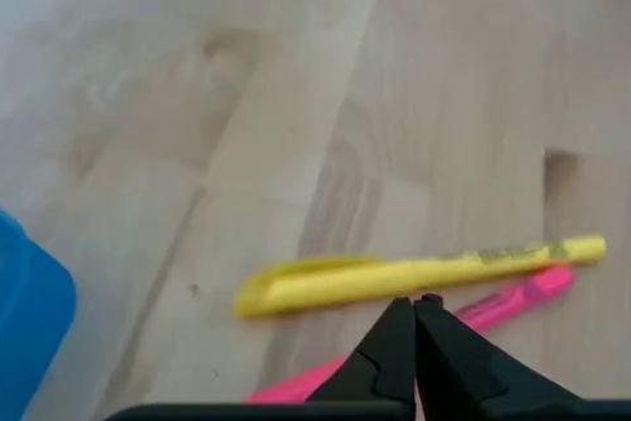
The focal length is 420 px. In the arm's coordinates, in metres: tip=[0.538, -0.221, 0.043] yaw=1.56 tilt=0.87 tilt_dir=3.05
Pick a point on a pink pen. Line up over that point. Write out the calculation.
Pink pen: at (496, 309)
Spot straight below the gripper: (386, 352)
Offset right in the picture ≈ 0.040 m
Offset up in the picture ≈ 0.015 m
Picture right, in the arm's axes = (cos(yaw), sin(yaw)) = (cos(1.56), sin(1.56)) = (0.011, 1.000)
Picture up, in the arm's axes = (-sin(yaw), cos(yaw)) = (-1.000, 0.011)
Move = offset right × picture right + offset up × picture up = 0.040 × (0.011, 1.000) + 0.015 × (-1.000, 0.011) = (-0.015, 0.040) m
Target = tip + move = (0.538, -0.221) + (-0.015, 0.040) = (0.523, -0.181) m
Length of the move = √((-0.015)² + 0.040²) = 0.043 m
Lined up to begin with (within 0.02 m)? 0.043 ≥ 0.02, so no
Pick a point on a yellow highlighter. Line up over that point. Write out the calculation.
Yellow highlighter: at (311, 283)
Spot straight below the gripper: (386, 352)
Offset right in the picture ≈ -0.027 m
Offset up in the picture ≈ 0.022 m
Picture right, in the arm's axes = (cos(yaw), sin(yaw)) = (cos(1.56), sin(1.56)) = (0.011, 1.000)
Picture up, in the arm's axes = (-sin(yaw), cos(yaw)) = (-1.000, 0.011)
Move = offset right × picture right + offset up × picture up = -0.027 × (0.011, 1.000) + 0.022 × (-1.000, 0.011) = (-0.022, -0.027) m
Target = tip + move = (0.538, -0.221) + (-0.022, -0.027) = (0.516, -0.248) m
Length of the move = √((-0.022)² + (-0.027)²) = 0.035 m
Lined up to begin with (within 0.02 m)? 0.035 ≥ 0.02, so no
